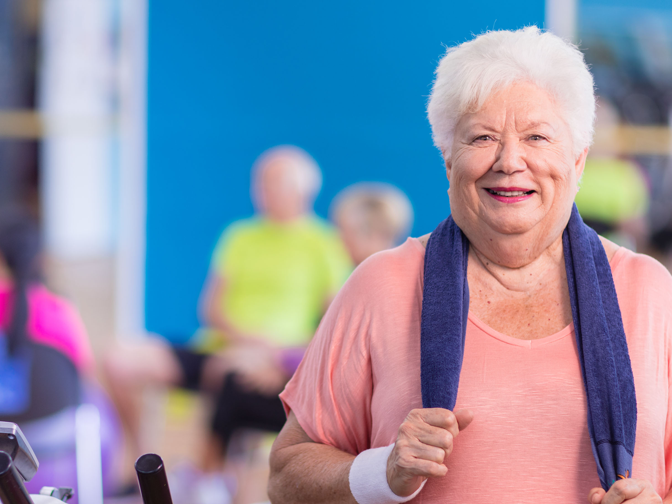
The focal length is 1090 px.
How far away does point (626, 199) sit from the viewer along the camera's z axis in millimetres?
5745

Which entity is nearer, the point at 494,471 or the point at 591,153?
the point at 494,471

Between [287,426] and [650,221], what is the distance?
10409mm

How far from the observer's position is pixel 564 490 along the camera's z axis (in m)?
1.41

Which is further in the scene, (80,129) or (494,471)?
(80,129)

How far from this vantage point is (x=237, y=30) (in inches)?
176

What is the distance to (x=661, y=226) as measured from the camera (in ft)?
33.2

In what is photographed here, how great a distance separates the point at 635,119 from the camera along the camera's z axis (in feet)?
40.9

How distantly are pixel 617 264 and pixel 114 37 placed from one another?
9.32 metres

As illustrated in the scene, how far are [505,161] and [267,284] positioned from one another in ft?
8.44

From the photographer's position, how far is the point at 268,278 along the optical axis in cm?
393

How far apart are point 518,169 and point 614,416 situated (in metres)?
0.33

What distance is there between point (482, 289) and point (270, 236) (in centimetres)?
252

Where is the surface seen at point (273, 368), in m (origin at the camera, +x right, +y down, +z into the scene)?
(-0.20, 0.37, 3.44)

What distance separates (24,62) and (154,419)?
640 centimetres

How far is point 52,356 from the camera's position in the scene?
316 cm

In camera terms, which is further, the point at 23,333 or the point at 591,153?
the point at 591,153

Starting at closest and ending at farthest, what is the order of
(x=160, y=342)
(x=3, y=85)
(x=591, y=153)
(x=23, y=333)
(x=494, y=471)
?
1. (x=494, y=471)
2. (x=23, y=333)
3. (x=160, y=342)
4. (x=591, y=153)
5. (x=3, y=85)

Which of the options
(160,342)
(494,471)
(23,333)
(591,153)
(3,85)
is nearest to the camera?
(494,471)

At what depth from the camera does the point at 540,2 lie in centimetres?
413

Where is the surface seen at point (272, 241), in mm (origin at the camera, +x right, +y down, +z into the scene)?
(-233, -38, 3960)

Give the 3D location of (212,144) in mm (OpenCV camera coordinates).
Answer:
(-519, -450, 4539)

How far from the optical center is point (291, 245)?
12.9ft
